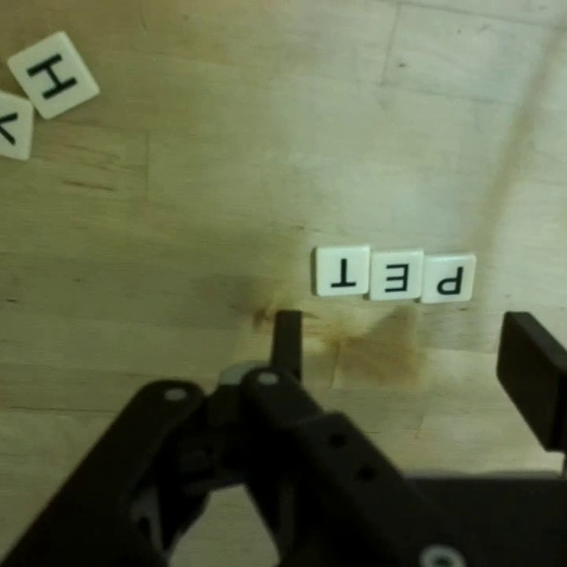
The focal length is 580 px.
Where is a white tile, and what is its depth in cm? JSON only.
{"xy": [50, 69], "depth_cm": 16.4}
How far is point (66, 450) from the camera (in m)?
0.239
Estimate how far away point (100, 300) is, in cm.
20.6
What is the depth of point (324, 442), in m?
0.094
